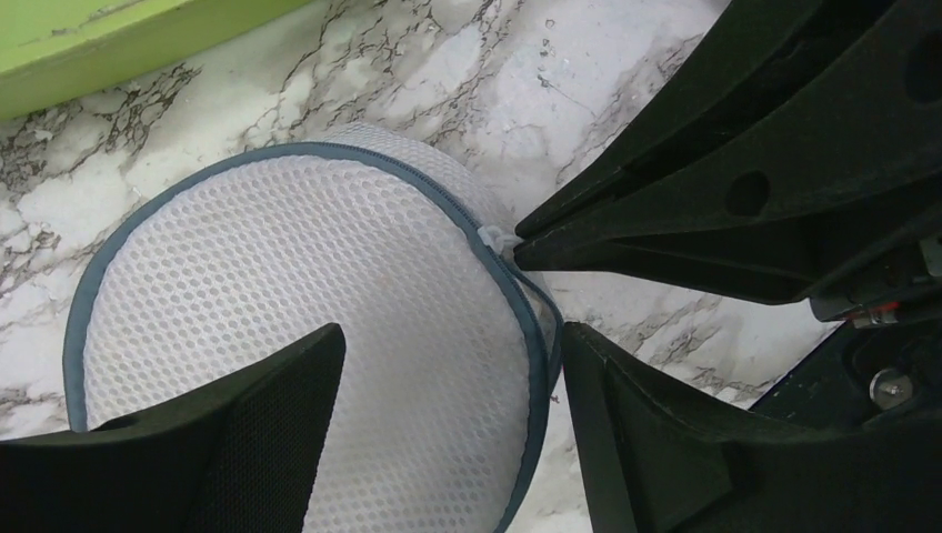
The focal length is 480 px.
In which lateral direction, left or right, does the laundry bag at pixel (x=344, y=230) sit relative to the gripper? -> left
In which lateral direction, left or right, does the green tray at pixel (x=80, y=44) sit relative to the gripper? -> left
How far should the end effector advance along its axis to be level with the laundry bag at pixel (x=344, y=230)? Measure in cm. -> approximately 2.7 cm
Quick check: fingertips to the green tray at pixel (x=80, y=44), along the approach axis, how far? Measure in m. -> approximately 0.114 m
